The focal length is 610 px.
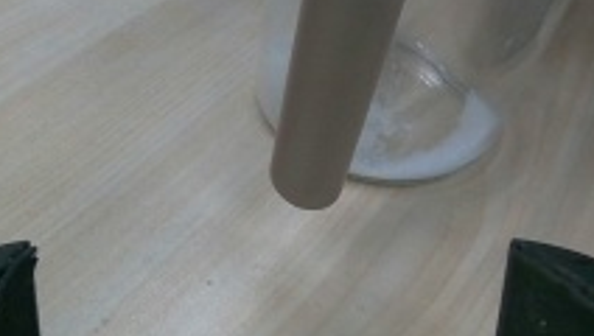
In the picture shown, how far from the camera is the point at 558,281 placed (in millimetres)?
86

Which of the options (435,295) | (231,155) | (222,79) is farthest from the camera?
(222,79)

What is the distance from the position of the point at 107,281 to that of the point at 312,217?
6.0 centimetres

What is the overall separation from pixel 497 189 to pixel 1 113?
0.511 feet

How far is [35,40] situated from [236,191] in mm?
97

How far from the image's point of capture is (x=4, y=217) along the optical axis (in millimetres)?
159

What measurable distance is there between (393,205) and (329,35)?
0.079 m

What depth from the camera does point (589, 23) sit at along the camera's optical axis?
26.7 centimetres

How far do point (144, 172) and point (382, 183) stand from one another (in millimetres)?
71

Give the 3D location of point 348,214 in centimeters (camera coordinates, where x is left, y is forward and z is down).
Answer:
(-1.4, 17.9, 1.4)

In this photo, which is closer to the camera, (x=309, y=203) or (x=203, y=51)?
(x=309, y=203)

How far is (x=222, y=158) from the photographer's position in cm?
18.6

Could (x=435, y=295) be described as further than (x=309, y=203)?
Yes

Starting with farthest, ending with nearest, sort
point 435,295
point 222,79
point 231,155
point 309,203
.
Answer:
point 222,79 > point 231,155 > point 435,295 > point 309,203

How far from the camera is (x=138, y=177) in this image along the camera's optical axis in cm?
17.6

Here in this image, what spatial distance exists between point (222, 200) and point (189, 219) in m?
0.012

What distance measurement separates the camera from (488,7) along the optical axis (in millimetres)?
149

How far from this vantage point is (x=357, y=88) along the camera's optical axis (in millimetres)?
123

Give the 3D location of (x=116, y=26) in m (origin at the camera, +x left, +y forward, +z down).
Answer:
(0.066, 0.222, -0.052)

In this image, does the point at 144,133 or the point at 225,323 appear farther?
the point at 144,133

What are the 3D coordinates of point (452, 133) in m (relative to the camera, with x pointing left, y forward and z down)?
(-0.043, 0.179, -0.009)

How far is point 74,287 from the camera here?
148 mm

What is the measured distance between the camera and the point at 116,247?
158 millimetres
